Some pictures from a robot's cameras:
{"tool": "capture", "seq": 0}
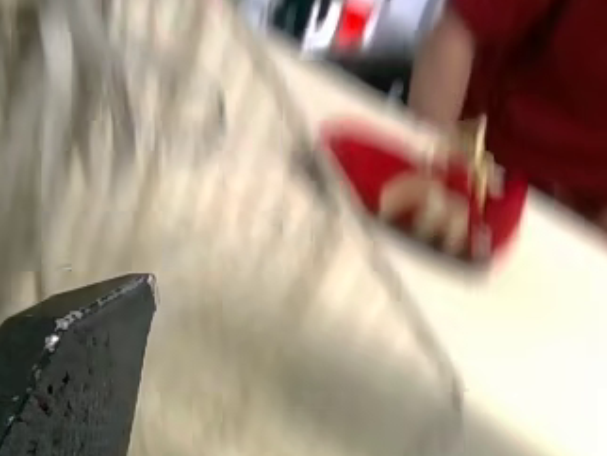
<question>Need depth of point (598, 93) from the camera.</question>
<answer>About 90.7 cm.</answer>
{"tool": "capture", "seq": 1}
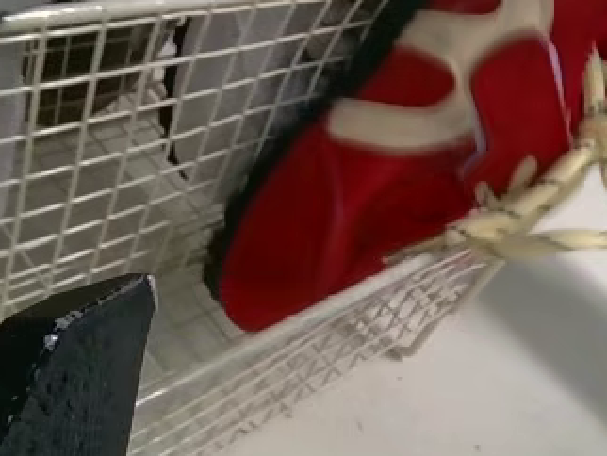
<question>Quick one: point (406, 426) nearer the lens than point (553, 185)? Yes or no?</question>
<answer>No.</answer>
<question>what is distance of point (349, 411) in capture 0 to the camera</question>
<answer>About 34.5 cm.</answer>
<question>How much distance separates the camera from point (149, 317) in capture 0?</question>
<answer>About 10.1 cm.</answer>
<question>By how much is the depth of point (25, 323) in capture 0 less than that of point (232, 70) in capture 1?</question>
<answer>13.1 cm.</answer>
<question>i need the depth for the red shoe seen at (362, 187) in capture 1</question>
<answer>About 20.5 cm.</answer>
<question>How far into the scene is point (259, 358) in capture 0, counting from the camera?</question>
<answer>About 35.0 cm.</answer>
